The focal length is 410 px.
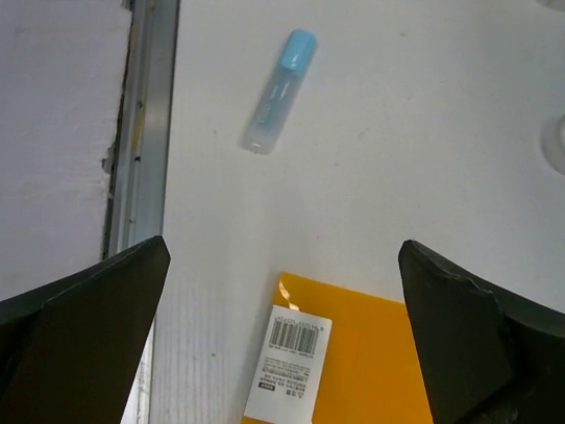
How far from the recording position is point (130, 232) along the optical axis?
31.7cm

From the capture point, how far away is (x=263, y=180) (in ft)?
1.053

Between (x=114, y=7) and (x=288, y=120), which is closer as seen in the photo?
(x=288, y=120)

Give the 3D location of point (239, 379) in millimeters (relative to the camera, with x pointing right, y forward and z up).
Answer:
(-29, 277, -113)

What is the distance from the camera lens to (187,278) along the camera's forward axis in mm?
299

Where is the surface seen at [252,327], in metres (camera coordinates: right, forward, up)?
(-0.021, 0.288, -0.081)

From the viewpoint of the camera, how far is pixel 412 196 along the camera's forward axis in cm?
31.5

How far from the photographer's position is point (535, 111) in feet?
1.105

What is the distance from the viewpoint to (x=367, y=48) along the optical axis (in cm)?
35.8

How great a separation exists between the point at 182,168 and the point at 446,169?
0.690 feet

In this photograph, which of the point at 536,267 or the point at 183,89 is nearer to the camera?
the point at 536,267

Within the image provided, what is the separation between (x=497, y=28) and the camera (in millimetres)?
364

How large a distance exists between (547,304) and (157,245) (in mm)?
283

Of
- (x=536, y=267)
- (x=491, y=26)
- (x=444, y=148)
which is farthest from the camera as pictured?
(x=491, y=26)

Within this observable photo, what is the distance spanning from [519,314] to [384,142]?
0.867 feet

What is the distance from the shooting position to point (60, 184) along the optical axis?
32.0 cm

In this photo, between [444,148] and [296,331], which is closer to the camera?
[296,331]

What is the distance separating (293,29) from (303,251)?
204mm

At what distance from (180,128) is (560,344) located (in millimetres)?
316

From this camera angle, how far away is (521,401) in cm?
7.0

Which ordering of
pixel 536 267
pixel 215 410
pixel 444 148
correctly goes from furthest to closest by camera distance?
pixel 444 148, pixel 536 267, pixel 215 410

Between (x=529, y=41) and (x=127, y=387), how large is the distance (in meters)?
0.416

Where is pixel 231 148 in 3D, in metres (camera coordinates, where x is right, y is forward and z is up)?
(-0.040, 0.330, 0.051)
